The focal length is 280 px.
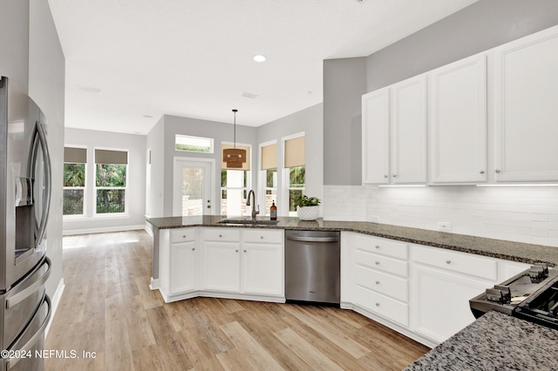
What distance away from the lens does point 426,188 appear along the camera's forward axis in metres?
2.95

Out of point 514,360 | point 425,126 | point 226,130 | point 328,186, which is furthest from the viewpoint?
point 226,130

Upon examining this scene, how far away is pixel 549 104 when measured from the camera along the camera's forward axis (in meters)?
1.92

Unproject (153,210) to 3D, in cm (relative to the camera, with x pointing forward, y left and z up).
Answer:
(742, 335, -66)

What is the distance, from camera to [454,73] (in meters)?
2.44

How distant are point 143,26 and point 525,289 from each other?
3.70 metres

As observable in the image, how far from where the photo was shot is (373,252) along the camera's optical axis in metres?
2.76

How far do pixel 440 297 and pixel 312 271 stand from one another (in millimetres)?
1268

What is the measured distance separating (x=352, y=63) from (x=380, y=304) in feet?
9.62

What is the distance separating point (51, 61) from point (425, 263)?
4089 millimetres

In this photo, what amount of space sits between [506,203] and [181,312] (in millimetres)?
3273

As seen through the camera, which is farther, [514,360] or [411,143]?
[411,143]

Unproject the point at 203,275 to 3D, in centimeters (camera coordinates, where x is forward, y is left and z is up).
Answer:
(335, 90, -108)

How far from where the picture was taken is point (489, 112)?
2.22m

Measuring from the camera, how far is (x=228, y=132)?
732 cm

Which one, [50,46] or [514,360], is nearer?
[514,360]

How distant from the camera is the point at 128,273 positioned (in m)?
4.38

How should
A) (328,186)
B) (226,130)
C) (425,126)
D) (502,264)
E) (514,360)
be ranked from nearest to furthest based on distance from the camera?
(514,360) → (502,264) → (425,126) → (328,186) → (226,130)

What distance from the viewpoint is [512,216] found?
2.34m

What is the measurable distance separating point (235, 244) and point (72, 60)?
10.8ft

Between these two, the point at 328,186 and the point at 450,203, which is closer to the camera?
the point at 450,203

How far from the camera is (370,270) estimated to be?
110 inches

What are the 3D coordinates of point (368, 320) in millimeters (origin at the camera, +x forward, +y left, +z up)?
(2797, -894, -1357)
